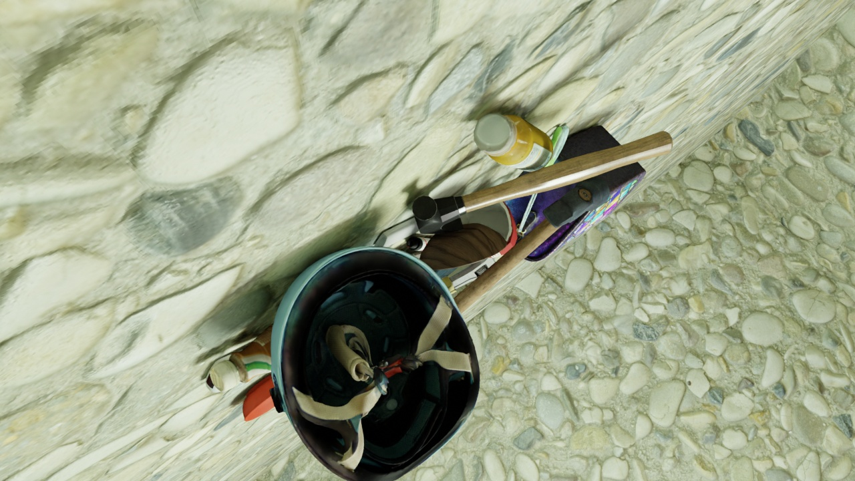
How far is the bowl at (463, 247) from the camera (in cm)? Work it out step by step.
Opposite edges: (422, 260), (500, 233)
True span ≈ 10.8 cm
Apparent span = sqrt((500 - 422)^2 + (260 - 233)^2) = 83 px
Focal length ≈ 610 px
Distance from the camera = focal length * true span / apparent span = 610 * 10.8 / 83 = 79.4 cm
